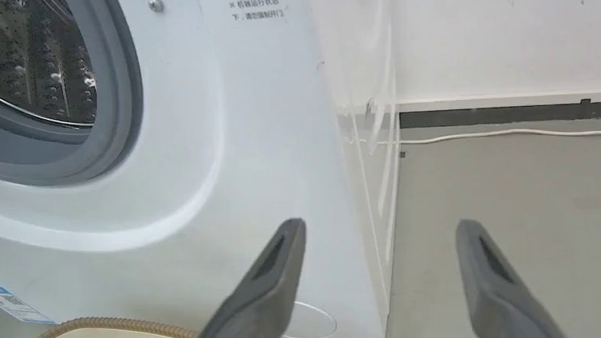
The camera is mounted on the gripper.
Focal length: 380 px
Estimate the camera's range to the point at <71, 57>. about 53.2 cm
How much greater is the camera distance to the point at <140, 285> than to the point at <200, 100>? about 18.1 cm
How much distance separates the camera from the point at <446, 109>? about 79.9 cm
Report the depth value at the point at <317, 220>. about 32.9 cm
